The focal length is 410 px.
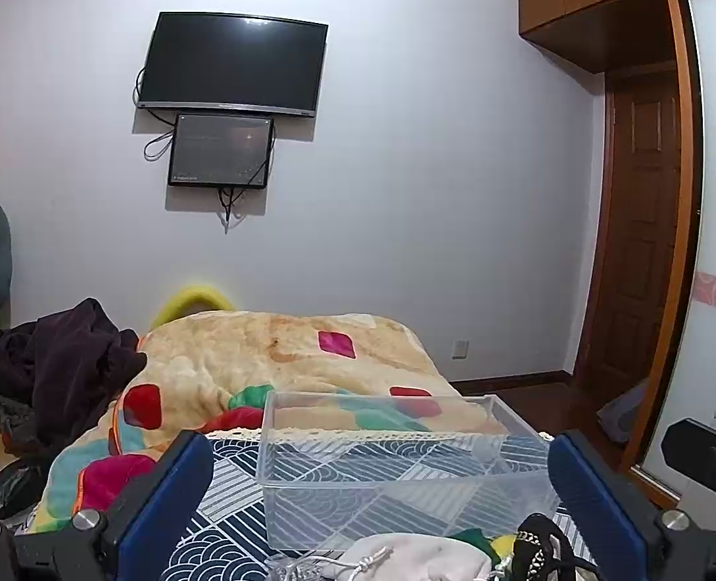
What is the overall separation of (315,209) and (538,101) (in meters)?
1.376

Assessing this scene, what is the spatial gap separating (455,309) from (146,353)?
1.520m

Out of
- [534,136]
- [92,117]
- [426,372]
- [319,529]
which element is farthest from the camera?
[534,136]

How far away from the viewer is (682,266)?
1.028 meters

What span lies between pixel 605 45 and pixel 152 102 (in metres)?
2.198

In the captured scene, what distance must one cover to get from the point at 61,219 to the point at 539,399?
2.521m

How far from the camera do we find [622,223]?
75.44 inches

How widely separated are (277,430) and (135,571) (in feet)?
1.344

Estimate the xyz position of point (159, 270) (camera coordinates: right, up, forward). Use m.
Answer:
(-0.798, 0.091, 1.490)

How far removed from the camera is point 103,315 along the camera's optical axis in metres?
0.813

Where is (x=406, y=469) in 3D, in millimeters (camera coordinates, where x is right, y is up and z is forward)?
(50, -187, 393)

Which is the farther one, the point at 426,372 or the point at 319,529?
the point at 426,372

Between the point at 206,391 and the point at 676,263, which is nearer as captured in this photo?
the point at 206,391

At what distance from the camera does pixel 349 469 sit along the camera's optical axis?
385 millimetres

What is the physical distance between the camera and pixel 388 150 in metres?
1.698

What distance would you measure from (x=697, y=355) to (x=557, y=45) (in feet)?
5.873

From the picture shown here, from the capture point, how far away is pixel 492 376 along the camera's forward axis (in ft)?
7.039

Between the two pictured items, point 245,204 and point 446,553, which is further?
point 245,204

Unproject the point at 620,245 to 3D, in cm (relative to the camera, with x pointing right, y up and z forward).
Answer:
(147.4, 28.1, 192.9)

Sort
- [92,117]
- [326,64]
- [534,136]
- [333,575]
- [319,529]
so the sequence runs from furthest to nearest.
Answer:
1. [534,136]
2. [326,64]
3. [92,117]
4. [319,529]
5. [333,575]

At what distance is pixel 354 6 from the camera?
59.15 inches

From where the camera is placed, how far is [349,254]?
173.8 centimetres

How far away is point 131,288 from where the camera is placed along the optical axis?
1.460 metres
